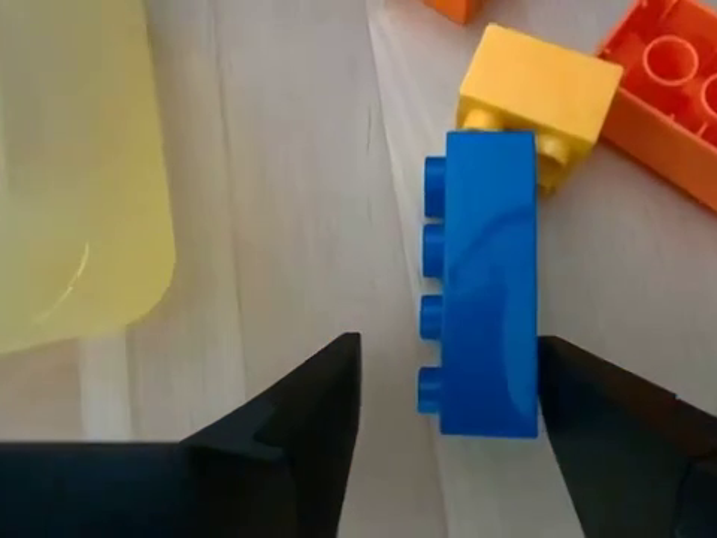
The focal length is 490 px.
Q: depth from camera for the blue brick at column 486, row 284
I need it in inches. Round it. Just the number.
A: 4
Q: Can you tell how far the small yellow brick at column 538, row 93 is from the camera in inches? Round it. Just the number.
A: 4
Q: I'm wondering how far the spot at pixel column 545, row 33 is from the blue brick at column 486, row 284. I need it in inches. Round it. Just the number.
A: 4
